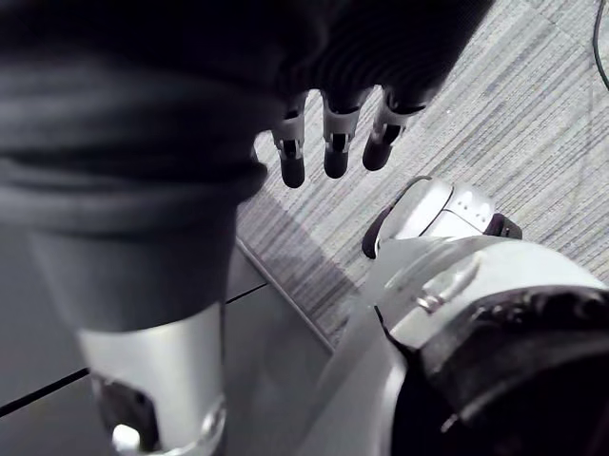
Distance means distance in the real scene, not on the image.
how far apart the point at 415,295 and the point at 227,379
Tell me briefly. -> Roughly 0.236 meters in a straight line.
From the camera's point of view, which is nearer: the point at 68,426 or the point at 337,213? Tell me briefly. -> The point at 68,426, it seems.
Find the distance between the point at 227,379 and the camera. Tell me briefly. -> 0.287 meters or so.
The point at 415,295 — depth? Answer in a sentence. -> Its depth is about 0.120 meters.
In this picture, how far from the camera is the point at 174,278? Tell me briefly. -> 0.060 meters.
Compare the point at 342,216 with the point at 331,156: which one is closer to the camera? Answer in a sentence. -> The point at 331,156 is in front.
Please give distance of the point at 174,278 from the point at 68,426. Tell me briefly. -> Close to 0.200 meters.
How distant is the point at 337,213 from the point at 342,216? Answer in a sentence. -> It's about 0.012 meters.
